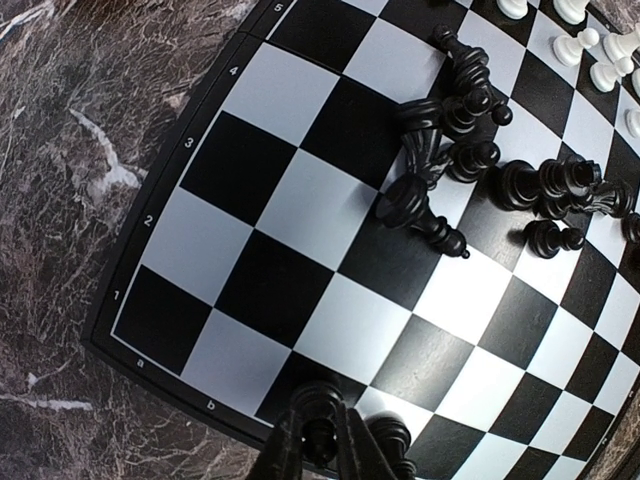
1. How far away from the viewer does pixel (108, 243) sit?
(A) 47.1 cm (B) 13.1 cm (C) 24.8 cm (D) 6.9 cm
(B)
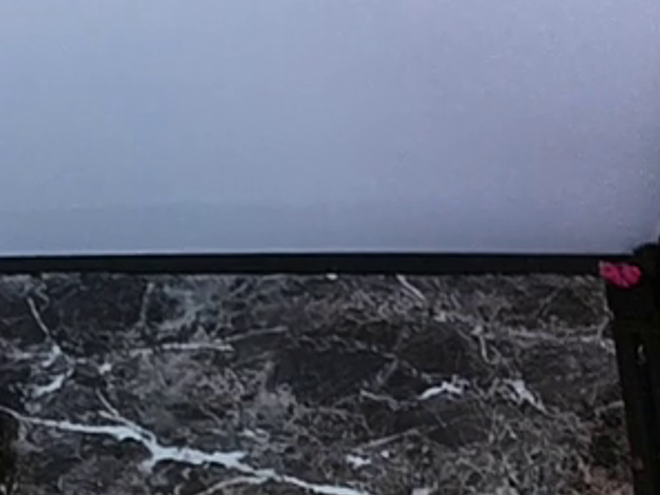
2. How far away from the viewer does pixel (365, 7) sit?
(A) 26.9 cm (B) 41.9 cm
(B)
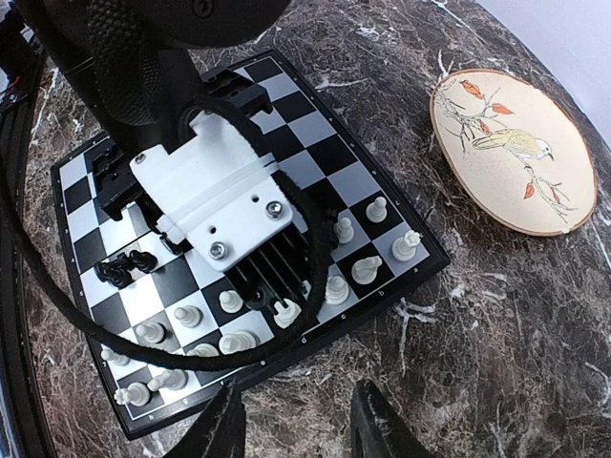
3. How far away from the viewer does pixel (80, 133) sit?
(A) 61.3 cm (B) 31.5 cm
(B)
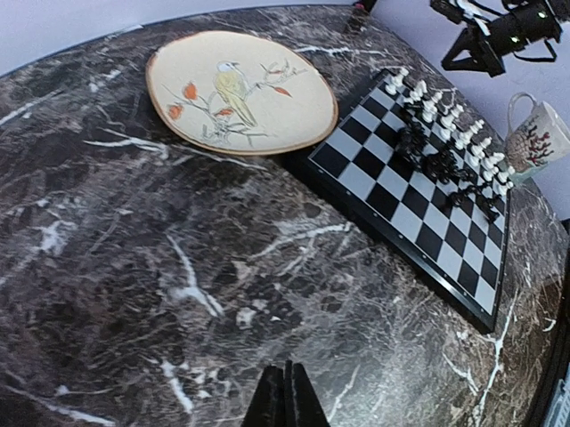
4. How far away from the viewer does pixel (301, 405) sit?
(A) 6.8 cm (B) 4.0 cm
(A)
